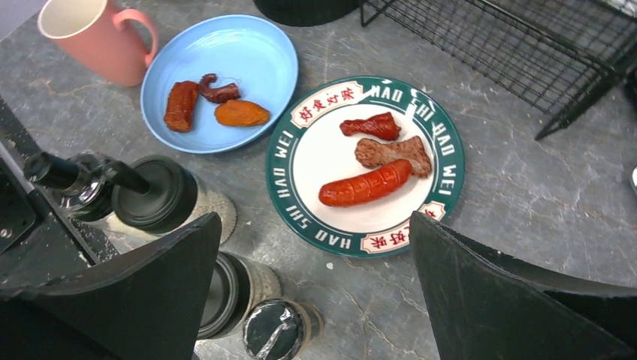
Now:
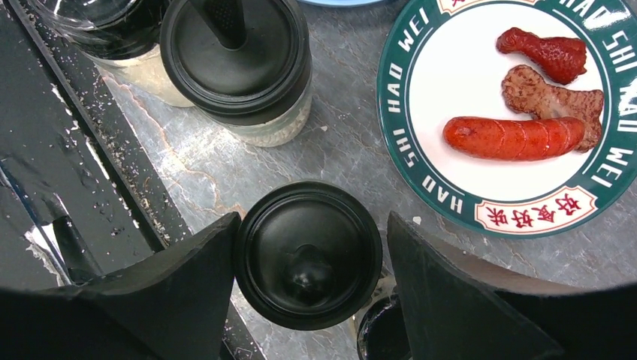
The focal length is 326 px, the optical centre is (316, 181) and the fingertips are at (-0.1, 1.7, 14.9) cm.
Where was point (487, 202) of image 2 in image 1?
[370, 235]
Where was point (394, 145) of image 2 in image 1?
[288, 217]
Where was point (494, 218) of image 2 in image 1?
[376, 244]
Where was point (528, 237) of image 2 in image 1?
[402, 249]
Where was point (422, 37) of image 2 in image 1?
[292, 146]
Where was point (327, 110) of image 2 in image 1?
[248, 211]
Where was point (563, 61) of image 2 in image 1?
[381, 128]
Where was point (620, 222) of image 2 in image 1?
[485, 216]
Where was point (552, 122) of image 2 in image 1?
[384, 167]
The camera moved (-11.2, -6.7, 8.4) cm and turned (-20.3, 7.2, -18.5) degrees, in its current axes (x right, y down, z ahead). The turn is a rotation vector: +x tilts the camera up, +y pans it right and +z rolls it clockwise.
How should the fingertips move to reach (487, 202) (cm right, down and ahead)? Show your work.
In image 1: (370, 235)
Lens distortion: small
Corrected for the turn = (370, 235) rotated by (20.3, -7.2, 18.5) degrees = (328, 128)
Shift in x = 328 - 487 = -159 px
Pixels from centre = 328 - 316 = 12 px
Depth = (focal length * move right - pixels from centre * move ahead) / shift = (326 * (-11.2) - 12 * 8.4) / (-159) = (-3651.2 - 100.8) / (-159) = -3752 / (-159) = 23.6 cm
Right of the camera = (x - centre x) * depth / focal length = (487 - 316) * 23.6 / 326 = 12.4 cm
Down from the camera = (y - centre y) * depth / focal length = (202 - 181) * 23.6 / 326 = 1.5 cm
Offset = (right, down, depth) - fingertips = (12.4, 1.5, 23.6) - (-0.1, 1.7, 14.9) = (12.5, -0.2, 8.7) cm
Would closing now pinch that exact spot? no
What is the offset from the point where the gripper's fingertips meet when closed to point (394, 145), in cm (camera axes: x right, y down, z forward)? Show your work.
In image 1: (288, 217)
Lens distortion: small
Corrected for the turn = (288, 217) rotated by (20.3, -7.2, 18.5) degrees = (254, 83)
Shift in x = 254 - 394 = -140 px
Pixels from centre = 254 - 316 = -62 px
Depth = (focal length * move right - pixels from centre * move ahead) / shift = (326 * (-11.2) - (-62) * 8.4) / (-140) = (-3651.2 - (-520.8)) / (-140) = -3130.4 / (-140) = 22.4 cm
Right of the camera = (x - centre x) * depth / focal length = (394 - 316) * 22.4 / 326 = 5.4 cm
Down from the camera = (y - centre y) * depth / focal length = (145 - 181) * 22.4 / 326 = -2.5 cm
Offset = (right, down, depth) - fingertips = (5.4, -2.5, 22.4) - (-0.1, 1.7, 14.9) = (5.5, -4.2, 7.5) cm
Would closing now pinch that exact spot? no
